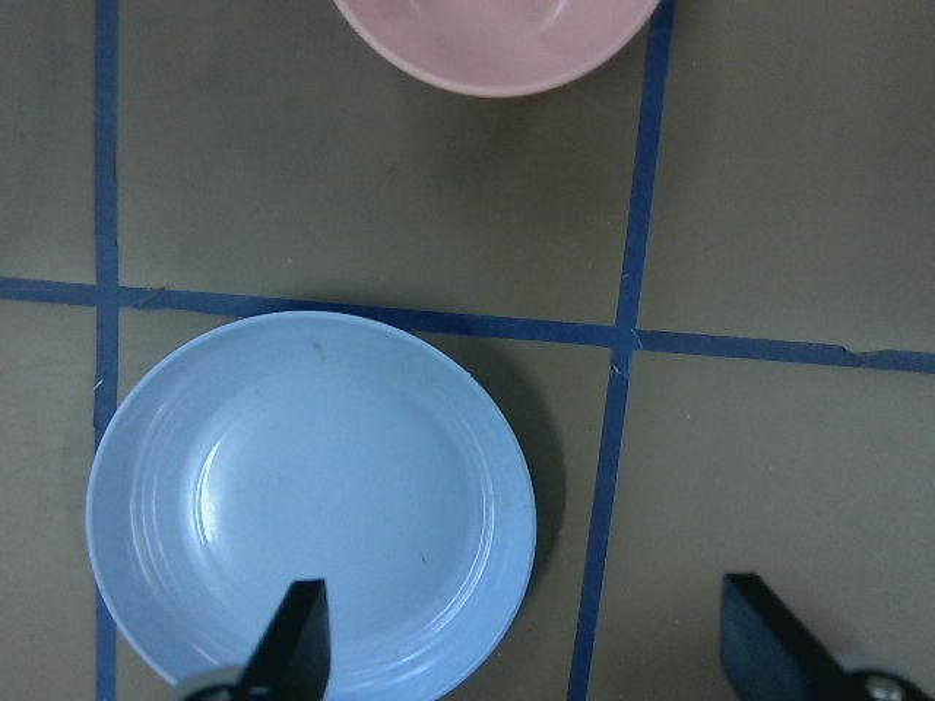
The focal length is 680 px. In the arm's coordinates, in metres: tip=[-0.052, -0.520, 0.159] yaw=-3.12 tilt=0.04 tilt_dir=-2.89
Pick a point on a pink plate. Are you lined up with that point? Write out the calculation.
Pink plate: pixel (472, 47)
Where the gripper would land: (486, 443)
Offset right in the picture ≈ -0.003 m
Offset up in the picture ≈ 0.170 m
Picture right, in the arm's axes = (cos(yaw), sin(yaw)) = (cos(-3.12), sin(-3.12)) = (-1.000, -0.022)
Picture up, in the arm's axes = (-sin(yaw), cos(yaw)) = (0.022, -1.000)
Move = offset right × picture right + offset up × picture up = -0.003 × (-1.000, -0.022) + 0.170 × (0.022, -1.000) = (0.007, -0.170) m
Target = tip + move = (-0.052, -0.520) + (0.007, -0.170) = (-0.045, -0.690) m
Distance to move = √(0.007² + (-0.170)²) = 0.170 m
Lined up (within 0.02 m)? 0.170 ≥ 0.02, so no
